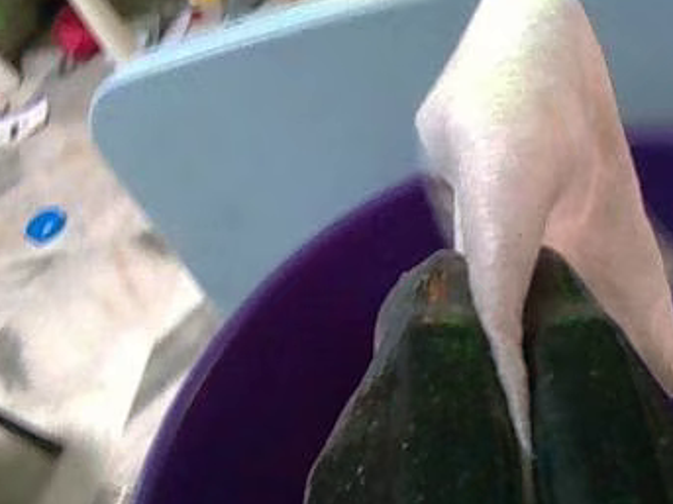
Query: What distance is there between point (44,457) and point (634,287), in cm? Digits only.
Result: 113.4
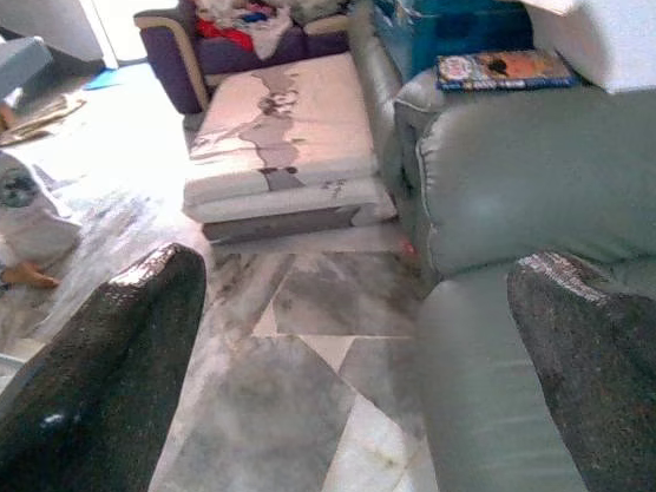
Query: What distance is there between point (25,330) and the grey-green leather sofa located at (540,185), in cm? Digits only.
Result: 134.9
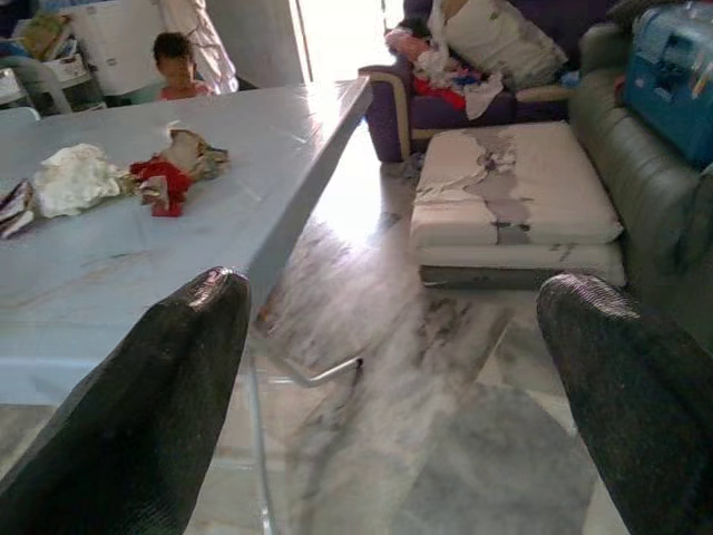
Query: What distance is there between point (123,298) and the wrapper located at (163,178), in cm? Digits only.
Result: 12.6
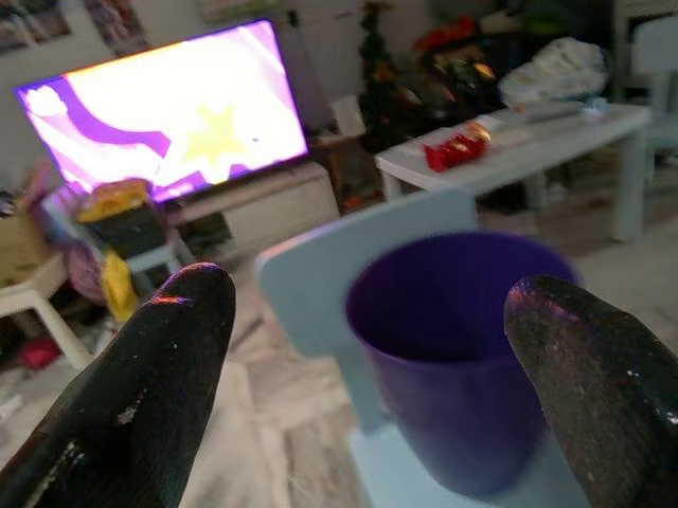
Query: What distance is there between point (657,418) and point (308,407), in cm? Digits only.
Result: 120.4
